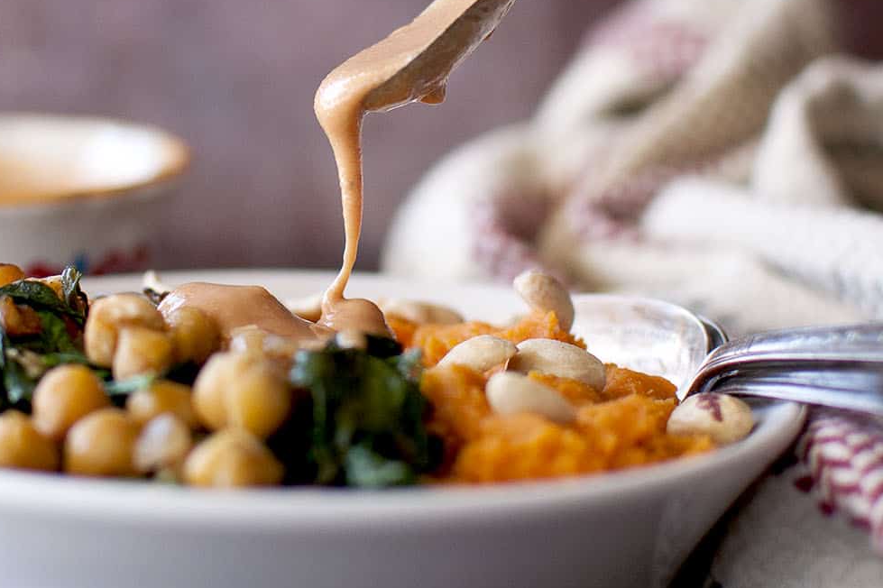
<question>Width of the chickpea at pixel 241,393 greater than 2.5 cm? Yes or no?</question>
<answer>No.</answer>
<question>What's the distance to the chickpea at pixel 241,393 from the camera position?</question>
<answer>36.6 cm.</answer>
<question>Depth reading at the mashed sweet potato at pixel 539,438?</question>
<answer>36.8 cm.</answer>
